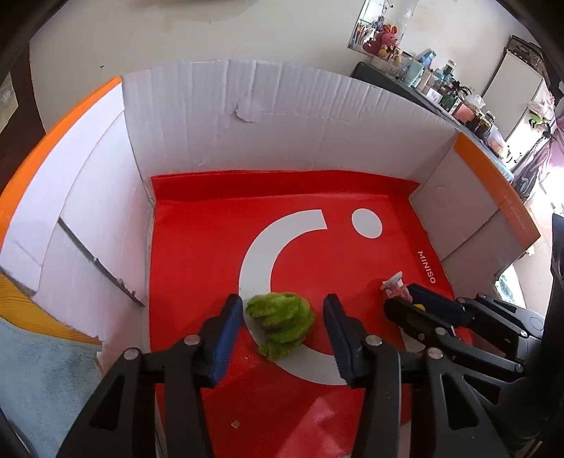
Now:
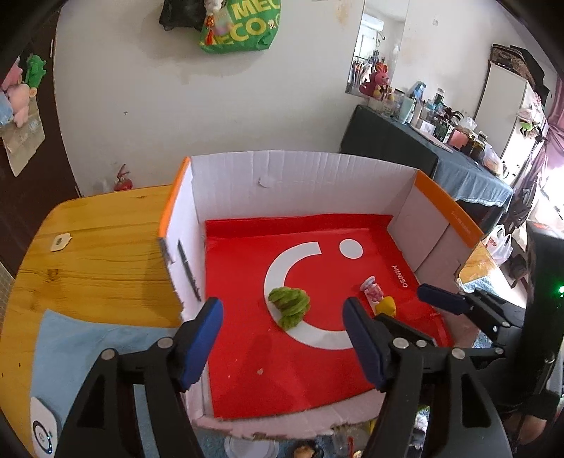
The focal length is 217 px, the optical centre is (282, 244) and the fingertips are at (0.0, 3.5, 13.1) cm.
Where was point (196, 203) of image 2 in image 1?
[134, 149]
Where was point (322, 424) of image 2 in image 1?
out of view
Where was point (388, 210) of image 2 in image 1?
[416, 175]
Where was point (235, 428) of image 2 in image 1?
out of view
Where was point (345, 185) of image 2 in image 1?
[371, 130]
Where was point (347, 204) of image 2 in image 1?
[367, 158]
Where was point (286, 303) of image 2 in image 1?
[276, 324]
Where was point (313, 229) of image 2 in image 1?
[317, 190]
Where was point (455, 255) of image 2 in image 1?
[500, 252]
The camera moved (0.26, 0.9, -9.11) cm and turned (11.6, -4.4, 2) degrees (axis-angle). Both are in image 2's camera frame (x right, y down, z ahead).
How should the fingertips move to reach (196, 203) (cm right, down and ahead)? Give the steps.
In image 1: (134, 149)
Lens distortion: too large to triangulate
Depth by eye ≈ 21.5 cm
Right of the camera ≈ -9.2 cm
Down from the camera ≈ -4.4 cm
Offset = (right, down, depth) - fingertips = (-9.2, -4.4, 21.5) - (0.0, 3.5, 13.1) = (-9.2, -7.9, 8.4) cm
Between the fingers? no
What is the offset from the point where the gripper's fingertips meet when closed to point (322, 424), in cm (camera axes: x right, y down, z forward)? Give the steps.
In image 1: out of view, so can't triangulate
Depth by eye ≈ 11.1 cm
Right of the camera ≈ 2.7 cm
Down from the camera ≈ 12.6 cm
Offset = (right, down, depth) - fingertips = (2.7, 12.6, 11.1) - (0.0, 3.5, 13.1) = (2.7, 9.1, -2.0) cm
Between the fingers? no
